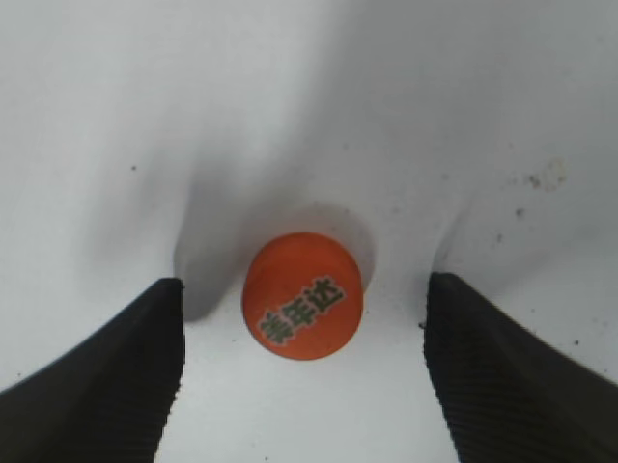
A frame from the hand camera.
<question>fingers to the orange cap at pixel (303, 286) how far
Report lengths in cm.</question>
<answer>2.0 cm in a straight line.</answer>
